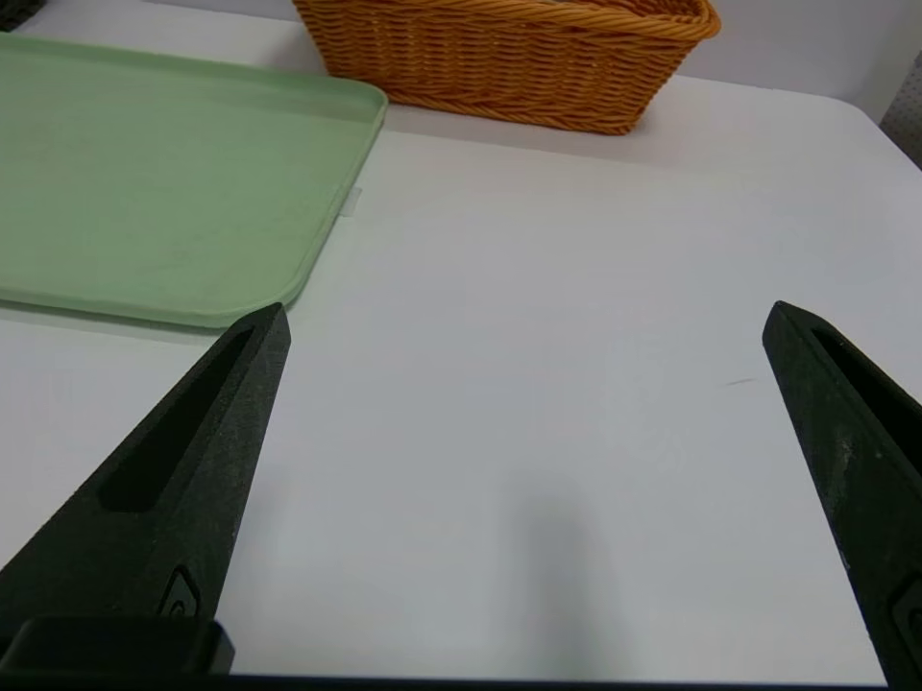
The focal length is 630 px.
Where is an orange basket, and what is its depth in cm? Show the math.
Location: (553, 63)
Edge pixels: (327, 67), (677, 67)
Apparent size = 677 - 327 = 350 px
Actual size ~ 23.7 cm
Depth = focal length * actual size / apparent size = 630 * 23.7 / 350 = 42.7 cm
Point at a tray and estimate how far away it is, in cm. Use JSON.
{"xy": [109, 180], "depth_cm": 32.9}
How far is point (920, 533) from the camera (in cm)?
7.3
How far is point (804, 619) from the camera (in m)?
0.19
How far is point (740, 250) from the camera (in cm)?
34.5
